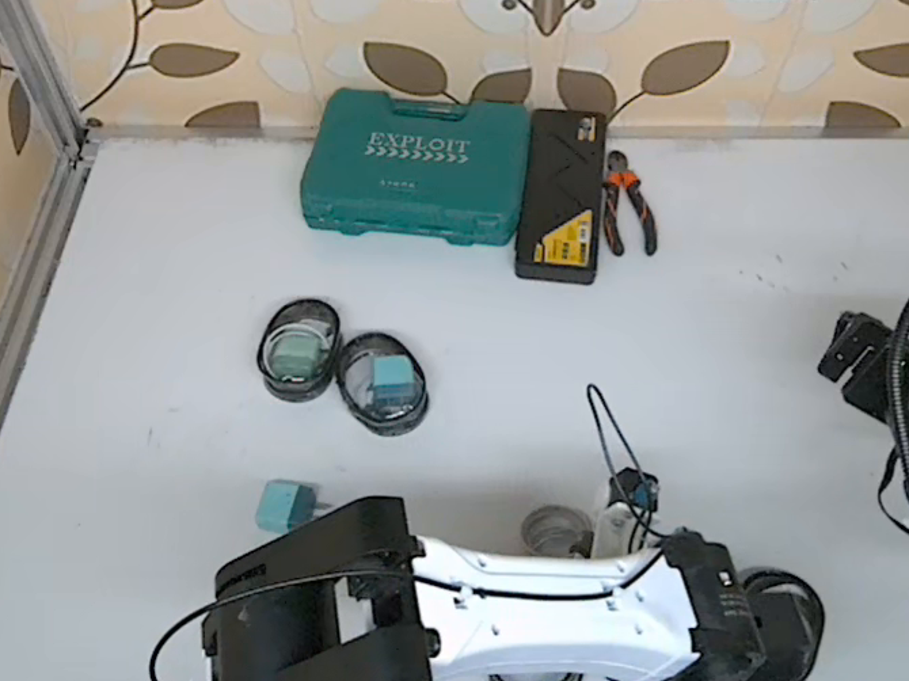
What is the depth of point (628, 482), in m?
0.76
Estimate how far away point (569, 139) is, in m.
1.20
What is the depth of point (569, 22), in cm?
114.1
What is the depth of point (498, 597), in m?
0.50
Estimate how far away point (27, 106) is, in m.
1.20
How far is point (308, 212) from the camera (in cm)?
110.8
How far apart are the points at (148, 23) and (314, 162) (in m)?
0.25
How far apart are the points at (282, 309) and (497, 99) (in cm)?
37.7
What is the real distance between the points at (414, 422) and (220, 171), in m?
0.43
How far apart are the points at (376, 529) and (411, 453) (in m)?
0.49
